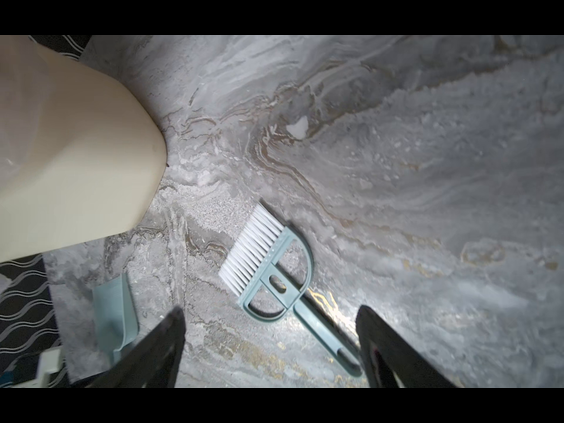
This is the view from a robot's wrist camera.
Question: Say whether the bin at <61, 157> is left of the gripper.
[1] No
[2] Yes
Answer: 2

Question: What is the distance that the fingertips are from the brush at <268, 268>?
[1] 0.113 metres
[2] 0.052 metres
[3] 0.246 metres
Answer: 1

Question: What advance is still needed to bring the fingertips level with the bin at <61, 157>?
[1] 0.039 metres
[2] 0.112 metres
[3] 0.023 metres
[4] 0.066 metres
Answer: 2

